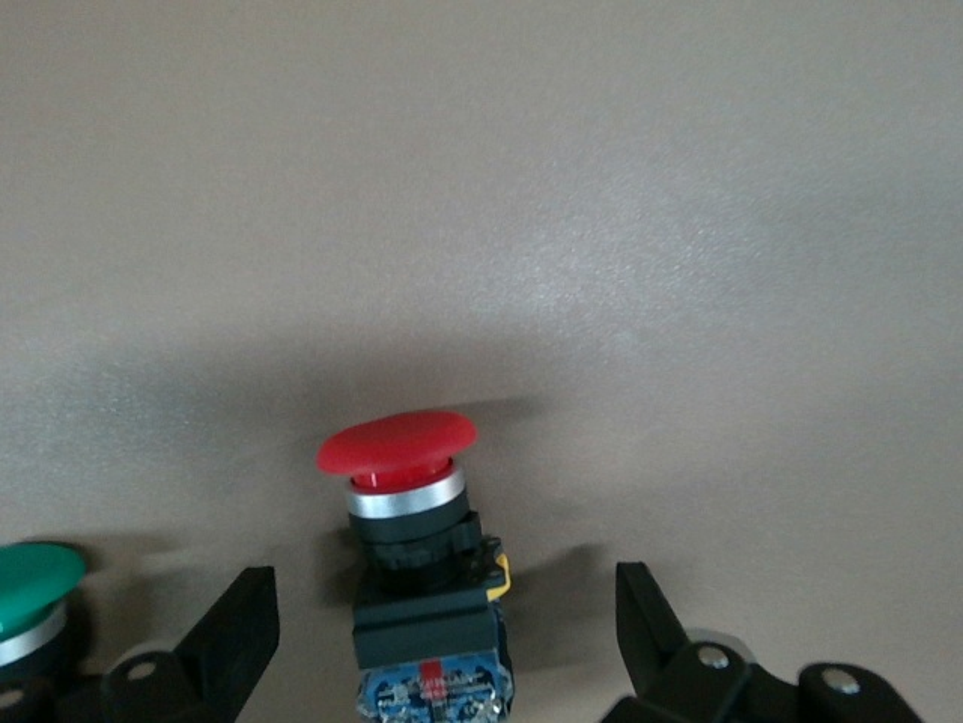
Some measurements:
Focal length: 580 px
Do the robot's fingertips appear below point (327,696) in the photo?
No.
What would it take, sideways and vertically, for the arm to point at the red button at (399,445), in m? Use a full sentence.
Aligning the claw with the red button at (399,445) in the gripper's frame takes 0.010 meters to the left and 0.042 meters up.
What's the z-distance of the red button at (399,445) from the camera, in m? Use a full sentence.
Seen from the camera, the red button at (399,445) lies at a depth of 0.143 meters.
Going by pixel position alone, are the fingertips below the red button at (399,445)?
Yes.
